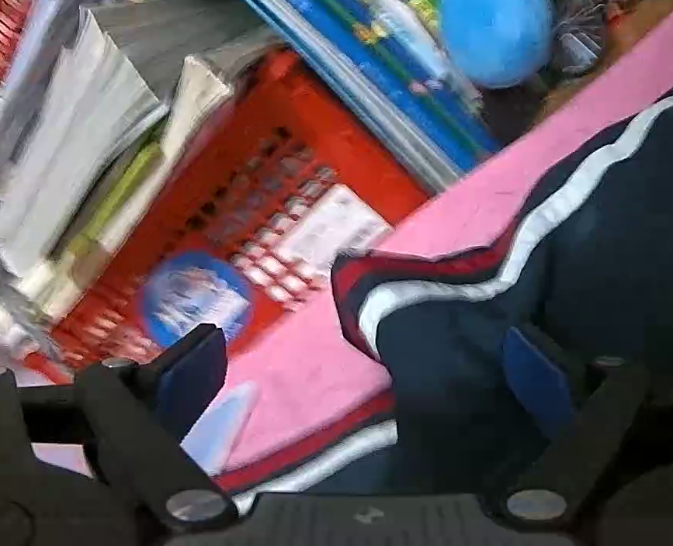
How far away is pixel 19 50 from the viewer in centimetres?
31.4

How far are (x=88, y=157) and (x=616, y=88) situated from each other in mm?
289

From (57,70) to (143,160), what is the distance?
11.4 centimetres

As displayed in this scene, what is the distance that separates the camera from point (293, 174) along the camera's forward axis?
35.8 centimetres

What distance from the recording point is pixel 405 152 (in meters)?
0.351

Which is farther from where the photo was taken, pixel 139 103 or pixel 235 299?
pixel 235 299

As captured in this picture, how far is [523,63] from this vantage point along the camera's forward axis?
29.1 cm

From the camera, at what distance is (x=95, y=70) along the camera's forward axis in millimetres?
276

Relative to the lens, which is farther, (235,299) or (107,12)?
(235,299)

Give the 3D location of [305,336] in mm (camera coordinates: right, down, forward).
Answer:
(-18, 37, 341)

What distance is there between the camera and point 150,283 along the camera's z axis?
42.0 centimetres

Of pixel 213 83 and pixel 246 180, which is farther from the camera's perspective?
pixel 246 180

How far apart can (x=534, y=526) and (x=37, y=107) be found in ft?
1.299

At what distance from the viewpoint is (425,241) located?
30.4 centimetres

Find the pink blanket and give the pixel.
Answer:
(496, 174)

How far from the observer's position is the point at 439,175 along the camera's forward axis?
1.164 ft

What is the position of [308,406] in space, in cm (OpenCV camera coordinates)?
(-1.4, 6.5, 27.8)

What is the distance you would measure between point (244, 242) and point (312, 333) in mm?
91
